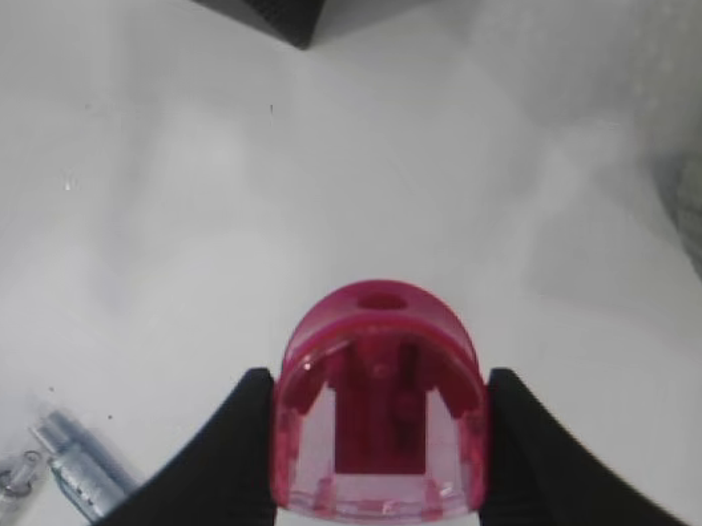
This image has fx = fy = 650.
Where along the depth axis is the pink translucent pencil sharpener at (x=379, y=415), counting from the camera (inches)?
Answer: 4.2 in
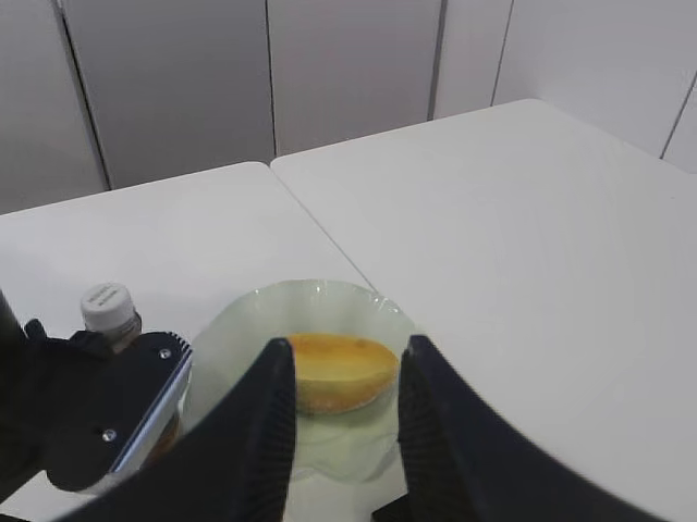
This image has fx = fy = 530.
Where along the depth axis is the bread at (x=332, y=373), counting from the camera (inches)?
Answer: 18.0 in
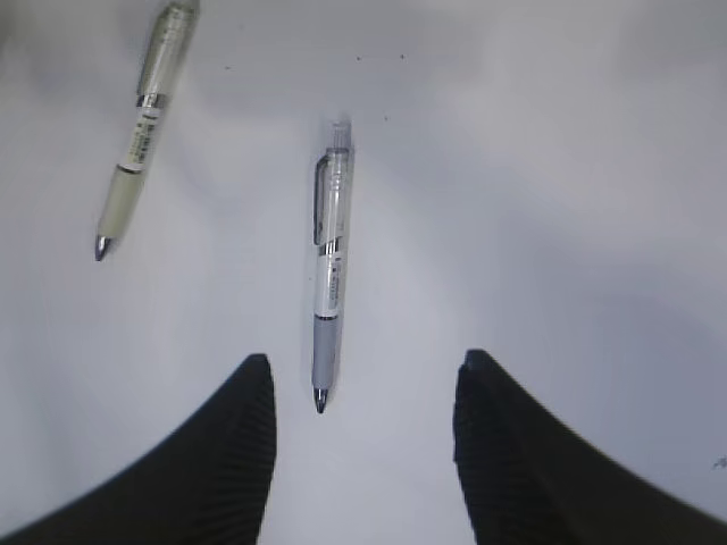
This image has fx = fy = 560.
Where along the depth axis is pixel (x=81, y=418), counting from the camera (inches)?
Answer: 13.4 in
